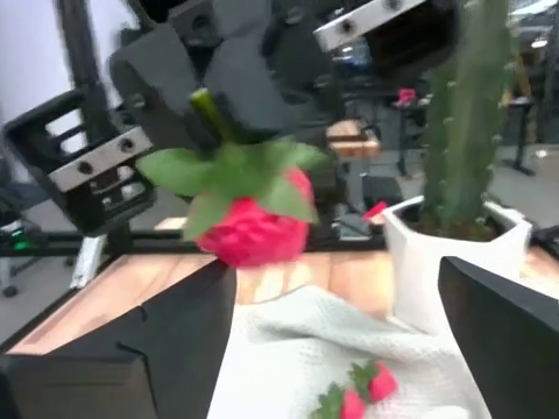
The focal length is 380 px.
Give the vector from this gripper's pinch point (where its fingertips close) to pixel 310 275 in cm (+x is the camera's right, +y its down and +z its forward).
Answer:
(2.8, 8.2, 46.8)

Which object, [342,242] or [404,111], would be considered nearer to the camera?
[342,242]

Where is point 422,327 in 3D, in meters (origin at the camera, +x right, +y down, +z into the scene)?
(0.151, 0.125, 0.387)

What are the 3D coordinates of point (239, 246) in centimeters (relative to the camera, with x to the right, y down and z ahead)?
(-0.9, 0.9, 9.3)

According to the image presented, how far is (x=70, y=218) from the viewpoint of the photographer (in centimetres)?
17.6

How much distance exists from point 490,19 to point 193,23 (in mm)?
253

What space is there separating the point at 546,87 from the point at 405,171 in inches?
73.59

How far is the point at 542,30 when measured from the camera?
385.0cm

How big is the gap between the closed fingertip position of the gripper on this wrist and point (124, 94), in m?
0.104

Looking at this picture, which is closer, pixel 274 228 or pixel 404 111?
pixel 274 228

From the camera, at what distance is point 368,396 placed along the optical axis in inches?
13.08

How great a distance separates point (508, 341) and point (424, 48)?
0.440 ft

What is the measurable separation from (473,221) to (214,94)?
0.346 metres

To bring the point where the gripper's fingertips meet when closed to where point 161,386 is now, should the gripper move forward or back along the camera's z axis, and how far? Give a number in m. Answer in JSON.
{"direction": "back", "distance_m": 0.042}

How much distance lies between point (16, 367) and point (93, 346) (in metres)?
0.026

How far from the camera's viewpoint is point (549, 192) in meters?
3.295

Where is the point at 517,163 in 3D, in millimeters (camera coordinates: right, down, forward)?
(2679, -517, 4019)

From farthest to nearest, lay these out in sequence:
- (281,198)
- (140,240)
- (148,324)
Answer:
(140,240)
(281,198)
(148,324)

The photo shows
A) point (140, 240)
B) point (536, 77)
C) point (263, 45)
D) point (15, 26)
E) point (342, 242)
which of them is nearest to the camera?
point (263, 45)

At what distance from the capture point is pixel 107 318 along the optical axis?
1.680ft

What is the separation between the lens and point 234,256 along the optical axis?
0.314ft

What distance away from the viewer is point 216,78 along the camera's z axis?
0.085 m

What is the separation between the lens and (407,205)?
421 mm

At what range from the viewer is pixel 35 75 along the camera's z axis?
374.1 centimetres

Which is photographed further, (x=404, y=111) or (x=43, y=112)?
(x=404, y=111)

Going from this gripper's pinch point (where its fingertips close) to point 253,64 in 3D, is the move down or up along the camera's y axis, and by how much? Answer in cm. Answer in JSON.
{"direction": "up", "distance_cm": 5.7}
